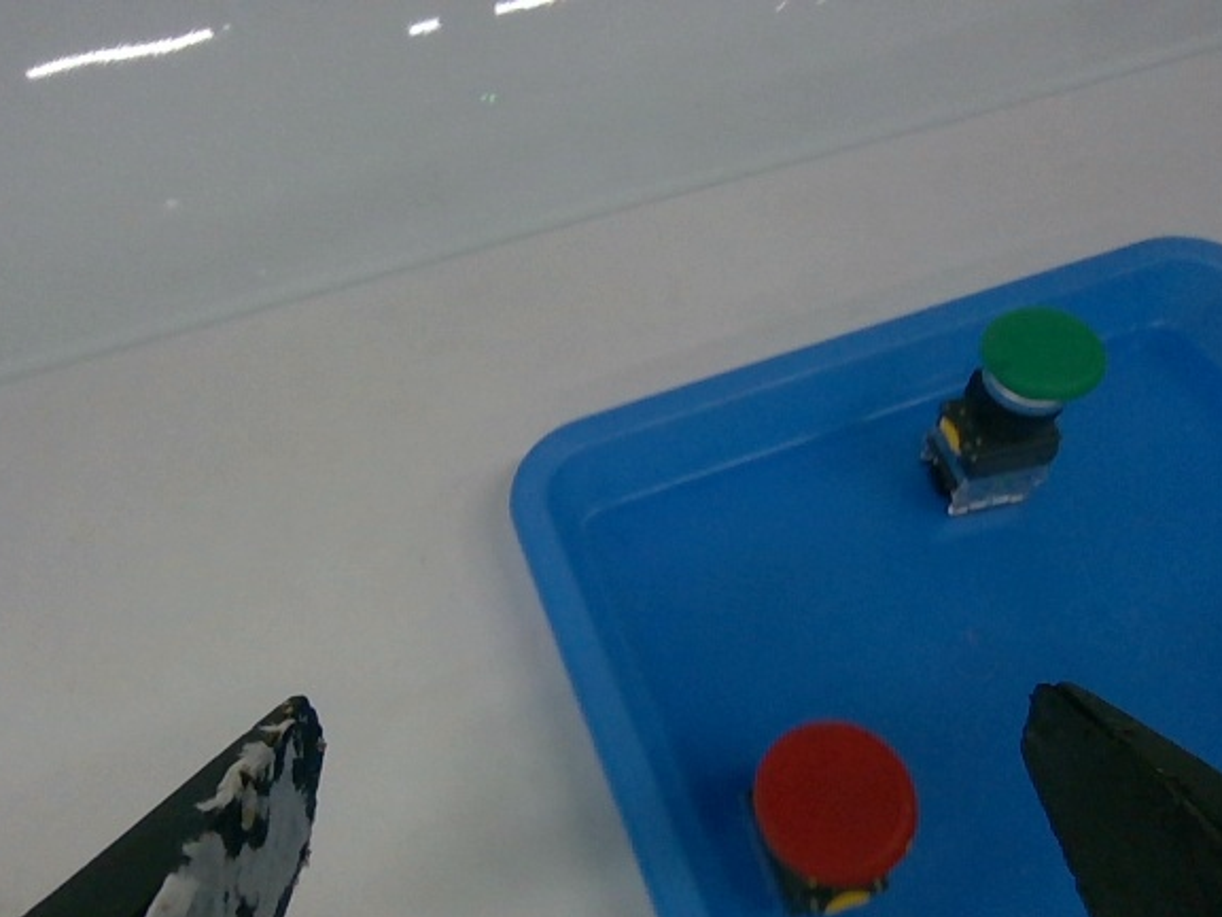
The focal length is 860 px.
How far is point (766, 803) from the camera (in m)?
0.207
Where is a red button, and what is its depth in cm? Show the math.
Position in the image: (836, 807)
Edges: (763, 840), (912, 785)
Apparent size = √((912 − 763)² + (840 − 785)²) = 159 px
Real size ≈ 3.8 cm
Depth = focal length × real size / apparent size = 860 × 3.8 / 159 = 20.6 cm
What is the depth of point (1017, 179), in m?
0.443
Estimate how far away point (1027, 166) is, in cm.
44.8
